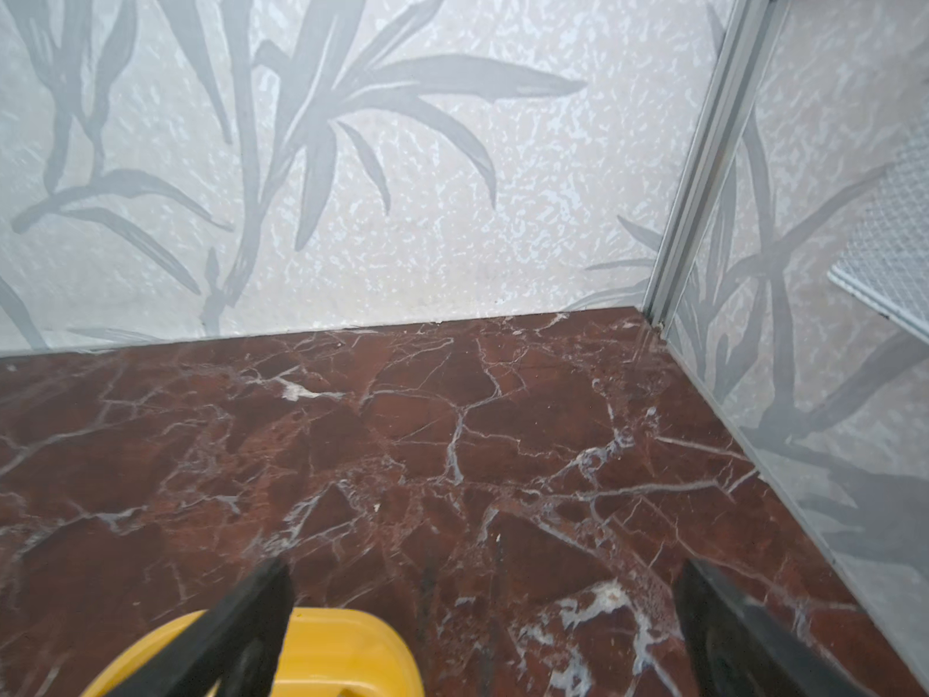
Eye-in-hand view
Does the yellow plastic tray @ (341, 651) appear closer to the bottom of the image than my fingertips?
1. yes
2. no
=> 1.
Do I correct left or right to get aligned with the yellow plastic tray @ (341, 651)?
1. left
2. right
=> 1.
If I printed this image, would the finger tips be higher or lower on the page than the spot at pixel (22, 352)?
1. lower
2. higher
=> 1.
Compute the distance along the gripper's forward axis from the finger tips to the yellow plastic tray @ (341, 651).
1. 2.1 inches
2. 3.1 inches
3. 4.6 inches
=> 1.
